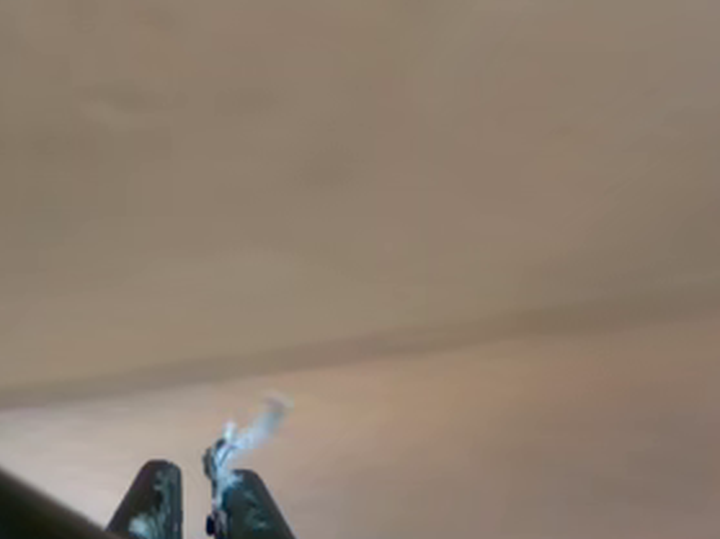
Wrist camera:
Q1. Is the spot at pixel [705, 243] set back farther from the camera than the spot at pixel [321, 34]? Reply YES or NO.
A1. YES

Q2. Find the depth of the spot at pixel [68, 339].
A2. roughly 38.6 cm

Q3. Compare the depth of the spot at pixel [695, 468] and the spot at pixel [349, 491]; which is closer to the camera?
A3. the spot at pixel [349, 491]

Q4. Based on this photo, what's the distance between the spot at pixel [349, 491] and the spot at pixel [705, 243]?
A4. roughly 30.9 cm

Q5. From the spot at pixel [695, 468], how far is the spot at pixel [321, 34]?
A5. roughly 46.3 cm

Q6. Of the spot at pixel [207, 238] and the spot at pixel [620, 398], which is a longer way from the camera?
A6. the spot at pixel [620, 398]

